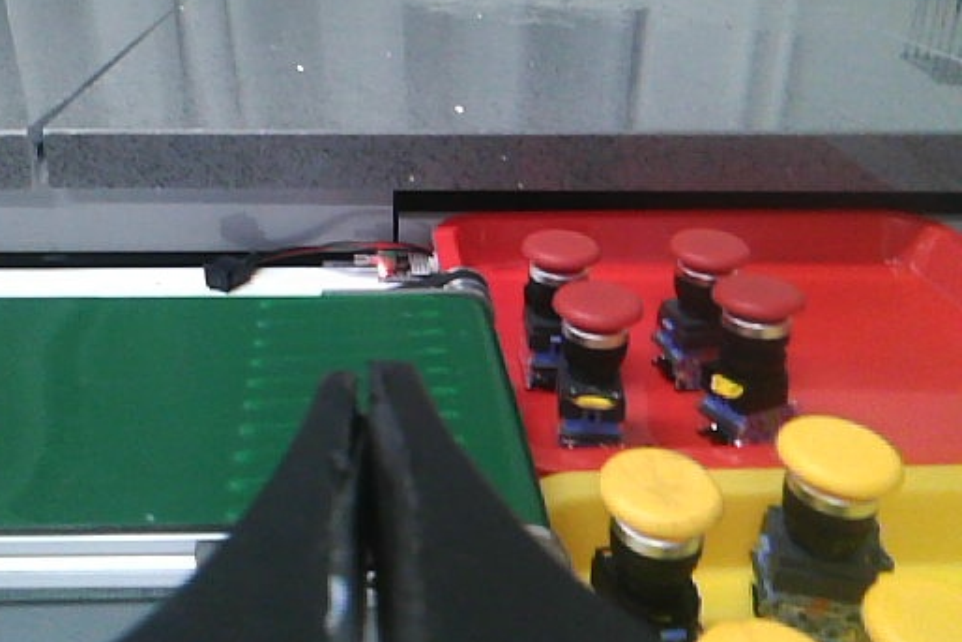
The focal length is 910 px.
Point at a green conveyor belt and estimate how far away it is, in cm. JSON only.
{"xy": [141, 414], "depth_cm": 34.1}
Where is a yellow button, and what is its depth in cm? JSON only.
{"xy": [655, 491], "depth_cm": 28.6}
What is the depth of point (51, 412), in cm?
34.2
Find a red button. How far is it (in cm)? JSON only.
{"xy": [601, 307], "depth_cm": 39.9}
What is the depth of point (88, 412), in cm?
34.2
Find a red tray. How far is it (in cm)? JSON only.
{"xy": [876, 339], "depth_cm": 52.0}
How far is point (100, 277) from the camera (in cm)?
60.0
